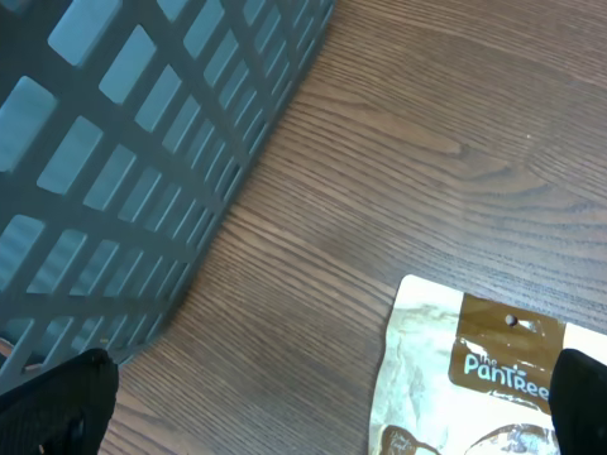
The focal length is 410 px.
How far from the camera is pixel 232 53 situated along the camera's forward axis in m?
0.197

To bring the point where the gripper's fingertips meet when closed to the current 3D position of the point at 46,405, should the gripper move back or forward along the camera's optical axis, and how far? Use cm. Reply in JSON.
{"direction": "back", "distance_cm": 2.1}

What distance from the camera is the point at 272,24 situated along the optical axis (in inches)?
8.70

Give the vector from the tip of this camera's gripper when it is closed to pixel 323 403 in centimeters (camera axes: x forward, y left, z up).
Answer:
(18.9, -0.9, -8.8)

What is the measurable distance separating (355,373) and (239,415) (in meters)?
0.088

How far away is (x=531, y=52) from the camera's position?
0.315 metres

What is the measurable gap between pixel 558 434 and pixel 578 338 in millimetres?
222

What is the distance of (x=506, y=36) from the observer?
32.1 cm

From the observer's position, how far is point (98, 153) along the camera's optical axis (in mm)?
151

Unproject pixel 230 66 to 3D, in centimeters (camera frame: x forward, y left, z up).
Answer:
(20.3, 3.5, 7.9)

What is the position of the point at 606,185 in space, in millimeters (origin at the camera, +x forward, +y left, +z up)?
(283, -220, 31)

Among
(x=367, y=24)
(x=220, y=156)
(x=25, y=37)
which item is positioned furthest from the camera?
(x=367, y=24)

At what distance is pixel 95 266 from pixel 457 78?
28.6 centimetres

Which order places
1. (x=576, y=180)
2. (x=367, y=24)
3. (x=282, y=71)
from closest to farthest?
1. (x=282, y=71)
2. (x=576, y=180)
3. (x=367, y=24)

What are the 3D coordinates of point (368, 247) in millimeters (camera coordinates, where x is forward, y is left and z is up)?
(302, -48, -14)

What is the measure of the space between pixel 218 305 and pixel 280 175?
11.0 centimetres

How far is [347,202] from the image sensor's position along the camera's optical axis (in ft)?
1.024

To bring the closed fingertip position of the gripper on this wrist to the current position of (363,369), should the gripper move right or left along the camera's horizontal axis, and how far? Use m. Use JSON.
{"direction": "right", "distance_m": 0.037}

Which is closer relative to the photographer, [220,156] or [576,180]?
[220,156]

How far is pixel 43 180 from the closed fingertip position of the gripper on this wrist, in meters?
0.113

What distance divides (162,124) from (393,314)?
0.631 ft

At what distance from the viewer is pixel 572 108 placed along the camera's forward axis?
11.80 inches

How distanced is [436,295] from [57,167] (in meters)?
0.235

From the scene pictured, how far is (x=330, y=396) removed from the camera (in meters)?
0.284

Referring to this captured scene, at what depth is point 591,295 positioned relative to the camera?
0.269m

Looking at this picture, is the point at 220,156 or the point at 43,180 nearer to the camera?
the point at 43,180

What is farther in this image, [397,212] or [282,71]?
[397,212]
